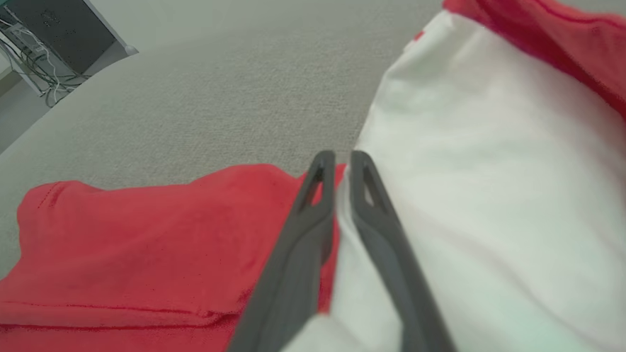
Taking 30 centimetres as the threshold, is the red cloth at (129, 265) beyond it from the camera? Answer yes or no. No
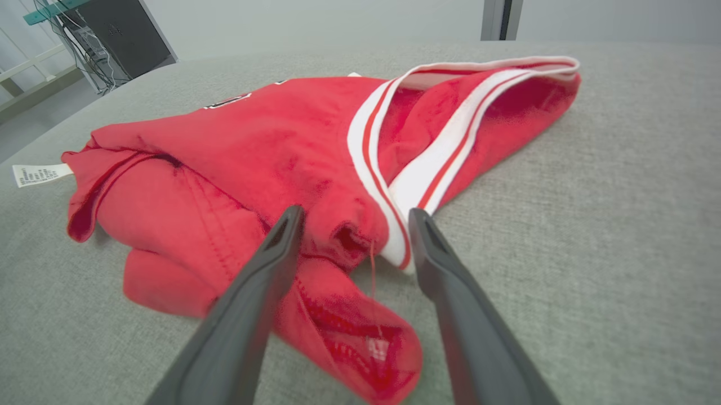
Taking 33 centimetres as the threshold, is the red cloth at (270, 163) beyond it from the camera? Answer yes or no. No
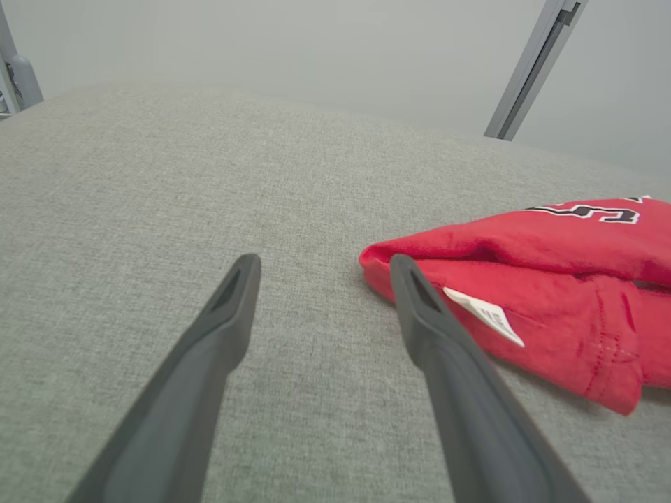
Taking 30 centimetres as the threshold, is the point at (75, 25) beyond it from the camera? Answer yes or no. Yes
